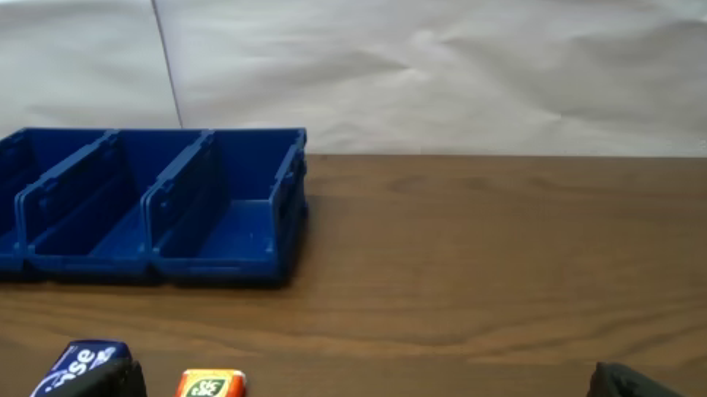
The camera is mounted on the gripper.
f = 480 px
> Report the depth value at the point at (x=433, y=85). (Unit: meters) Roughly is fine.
0.56 m
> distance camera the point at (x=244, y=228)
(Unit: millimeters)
461 mm
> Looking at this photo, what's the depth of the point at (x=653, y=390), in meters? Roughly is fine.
0.08 m
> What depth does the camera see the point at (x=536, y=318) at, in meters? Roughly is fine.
0.34 m
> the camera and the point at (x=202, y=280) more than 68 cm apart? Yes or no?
no
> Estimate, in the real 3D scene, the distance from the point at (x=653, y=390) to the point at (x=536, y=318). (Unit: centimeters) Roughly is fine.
28 cm
